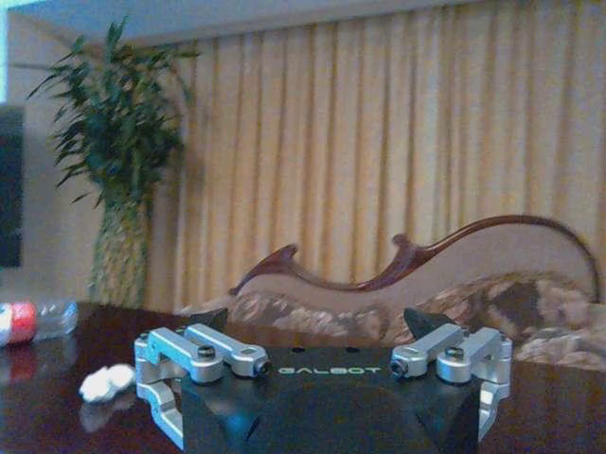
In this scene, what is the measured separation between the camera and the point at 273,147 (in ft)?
8.394

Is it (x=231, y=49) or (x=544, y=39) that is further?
(x=231, y=49)

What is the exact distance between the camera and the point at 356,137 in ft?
7.757

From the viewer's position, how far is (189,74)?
9.050 feet

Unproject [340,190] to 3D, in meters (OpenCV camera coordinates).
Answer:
(0.267, -0.251, 2.396)

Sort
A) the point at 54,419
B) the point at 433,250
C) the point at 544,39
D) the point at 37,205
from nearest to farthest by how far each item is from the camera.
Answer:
the point at 54,419
the point at 433,250
the point at 544,39
the point at 37,205

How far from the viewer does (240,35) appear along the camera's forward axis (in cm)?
263.5

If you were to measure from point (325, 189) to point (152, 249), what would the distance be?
1430mm

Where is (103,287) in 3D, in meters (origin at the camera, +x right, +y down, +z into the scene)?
(-1.174, 0.348, 2.218)

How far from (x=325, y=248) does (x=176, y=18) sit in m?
1.756

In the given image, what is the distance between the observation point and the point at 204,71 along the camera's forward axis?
2725mm

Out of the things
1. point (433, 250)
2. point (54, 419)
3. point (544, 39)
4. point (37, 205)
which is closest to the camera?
point (54, 419)

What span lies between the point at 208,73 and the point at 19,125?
1.247 metres

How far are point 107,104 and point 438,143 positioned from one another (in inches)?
74.00

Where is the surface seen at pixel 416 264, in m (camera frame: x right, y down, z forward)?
(0.558, 0.167, 1.764)

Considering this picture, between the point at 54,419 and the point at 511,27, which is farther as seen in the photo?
the point at 511,27

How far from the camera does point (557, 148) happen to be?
2037mm

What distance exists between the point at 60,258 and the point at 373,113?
7.926 ft

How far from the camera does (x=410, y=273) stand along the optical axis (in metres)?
1.760

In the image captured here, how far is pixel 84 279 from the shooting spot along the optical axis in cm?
281.5

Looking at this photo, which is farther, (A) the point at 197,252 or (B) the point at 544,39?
(A) the point at 197,252

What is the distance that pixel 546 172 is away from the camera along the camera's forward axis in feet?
6.728

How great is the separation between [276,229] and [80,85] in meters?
1.481
